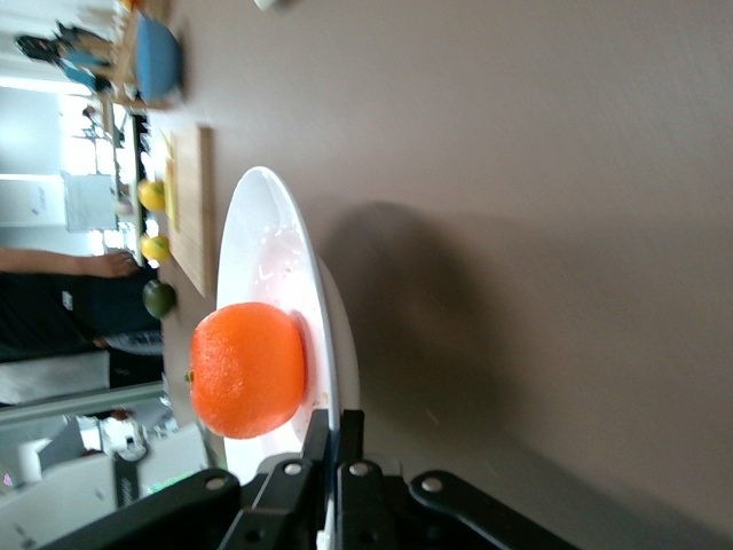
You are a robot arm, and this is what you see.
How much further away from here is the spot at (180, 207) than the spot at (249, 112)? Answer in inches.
Approximately 12.7 inches
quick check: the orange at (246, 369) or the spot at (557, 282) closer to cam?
The spot at (557, 282)
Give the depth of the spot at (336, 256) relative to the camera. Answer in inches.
Approximately 11.5 inches
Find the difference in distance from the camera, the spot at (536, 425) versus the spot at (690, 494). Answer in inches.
Approximately 1.7 inches
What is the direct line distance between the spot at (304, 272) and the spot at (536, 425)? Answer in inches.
Approximately 5.2 inches
